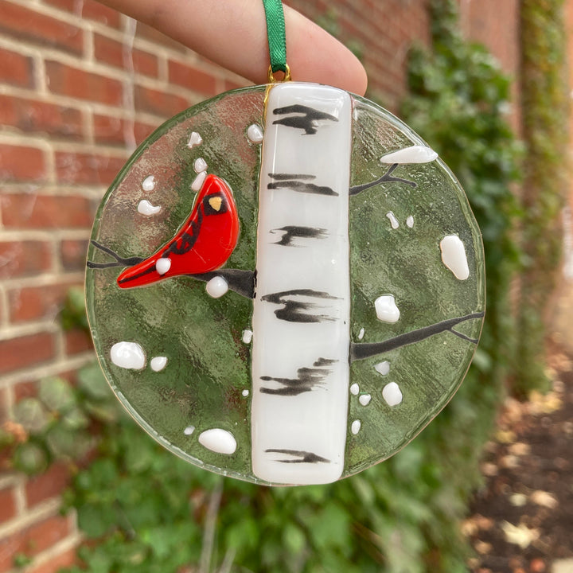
Prompt: What's the distance from my viewpoint to the white birch tree trunk at (302, 286) (millimetres)?
Response: approximately 181 mm

Prompt: Say whether the glass ornament at (286, 286) is located less than 70 mm from the camera that shot this. Return a boolean.
Response: false

Prompt: Estimate the real-world distance between the white birch tree trunk at (302, 286) and the glass ornament at (286, 286). (Unit: millimetres)
Response: approximately 4 mm

Prompt: how far away is the surface at (311, 455) from the camera in this shot
(Unit: millimetres)
Response: approximately 187 mm

Prompt: Depth to the surface at (257, 286), please. (Unit: millimetres)
Response: approximately 181 mm

Prompt: Guess how far the surface at (400, 228) is from the lens. (Unit: millimetres)
Response: approximately 182 mm

Prompt: Distance of the surface at (325, 399) from the lens (millimetres)?
Response: approximately 185 mm

